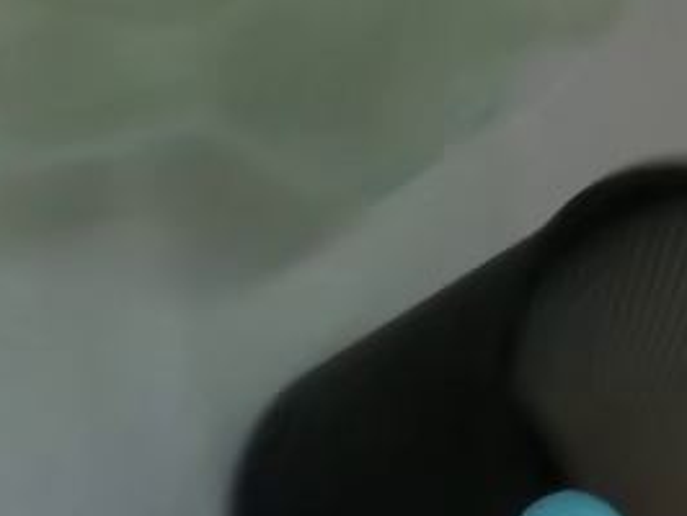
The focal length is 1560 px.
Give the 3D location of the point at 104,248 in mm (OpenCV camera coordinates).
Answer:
(-49, -2, 317)

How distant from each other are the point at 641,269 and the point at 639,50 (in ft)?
0.51

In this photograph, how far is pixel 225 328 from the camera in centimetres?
32.5

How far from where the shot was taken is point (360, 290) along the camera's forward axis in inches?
13.48

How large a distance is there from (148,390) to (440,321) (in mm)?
82

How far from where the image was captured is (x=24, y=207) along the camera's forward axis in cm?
31.2

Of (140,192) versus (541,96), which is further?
(541,96)

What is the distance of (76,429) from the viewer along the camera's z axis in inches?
11.89

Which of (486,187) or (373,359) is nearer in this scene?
(373,359)

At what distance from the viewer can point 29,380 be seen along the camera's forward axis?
0.30m

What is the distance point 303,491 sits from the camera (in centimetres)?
27.8

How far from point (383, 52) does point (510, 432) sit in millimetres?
140

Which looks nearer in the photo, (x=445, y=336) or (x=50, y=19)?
(x=445, y=336)

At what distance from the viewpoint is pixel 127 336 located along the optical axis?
314 millimetres

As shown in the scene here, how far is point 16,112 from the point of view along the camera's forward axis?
318mm

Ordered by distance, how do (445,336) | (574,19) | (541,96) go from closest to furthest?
(445,336) → (574,19) → (541,96)

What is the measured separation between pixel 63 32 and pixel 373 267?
0.08 m

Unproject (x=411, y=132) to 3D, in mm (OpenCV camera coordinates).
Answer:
(14, -26, 337)

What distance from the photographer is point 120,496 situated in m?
0.30

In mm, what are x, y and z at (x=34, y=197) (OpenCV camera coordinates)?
(-62, -12, 314)

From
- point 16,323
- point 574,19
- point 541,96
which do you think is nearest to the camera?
point 16,323

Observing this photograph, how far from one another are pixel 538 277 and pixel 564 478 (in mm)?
32
